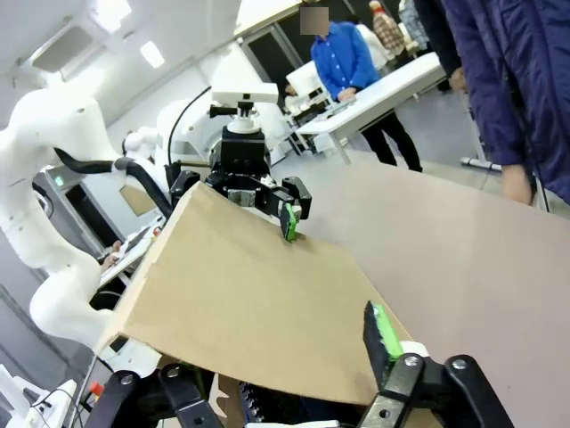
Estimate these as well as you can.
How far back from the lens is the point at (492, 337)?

Approximately 0.24 m.

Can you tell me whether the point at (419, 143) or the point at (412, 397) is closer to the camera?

The point at (412, 397).

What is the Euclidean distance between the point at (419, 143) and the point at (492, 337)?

Approximately 3.08 m.

